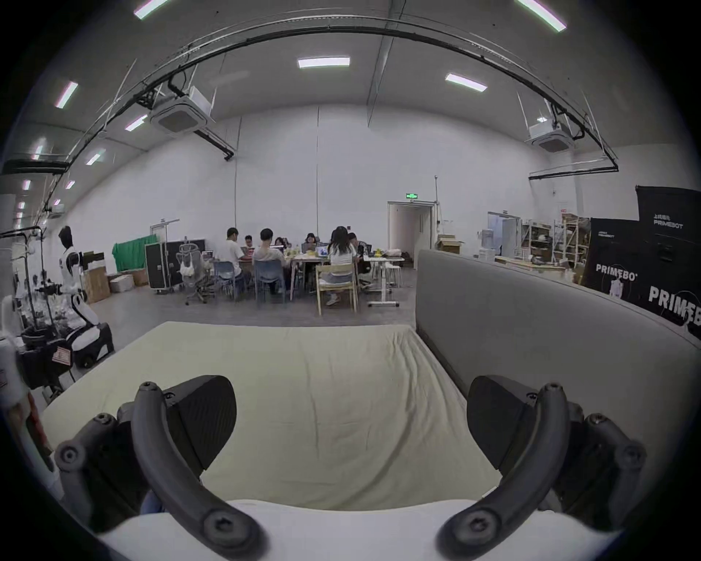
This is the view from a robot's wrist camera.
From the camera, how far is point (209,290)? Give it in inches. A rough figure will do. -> 155 in.
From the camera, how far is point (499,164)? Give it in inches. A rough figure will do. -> 220 in.
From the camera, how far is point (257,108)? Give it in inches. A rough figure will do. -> 184 in.
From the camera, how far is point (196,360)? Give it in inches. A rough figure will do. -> 34 in.
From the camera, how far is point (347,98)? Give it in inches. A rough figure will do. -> 187 in.
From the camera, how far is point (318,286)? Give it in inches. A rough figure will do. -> 118 in.
